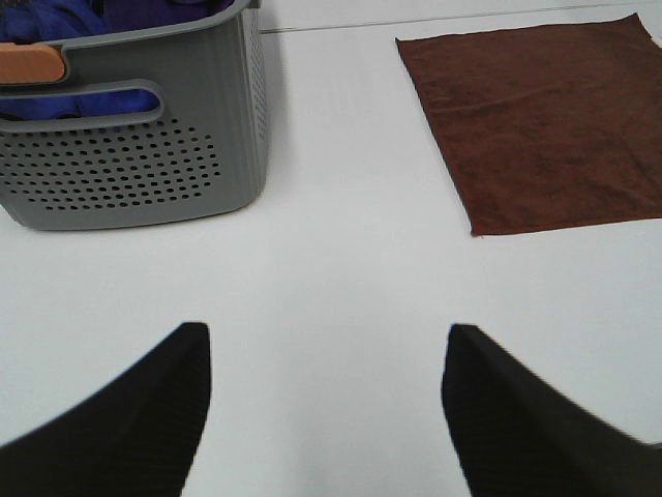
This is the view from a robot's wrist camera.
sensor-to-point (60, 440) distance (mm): 71
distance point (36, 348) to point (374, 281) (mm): 268
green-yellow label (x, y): green-yellow label not visible
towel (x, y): (548, 124)
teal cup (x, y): no teal cup in view
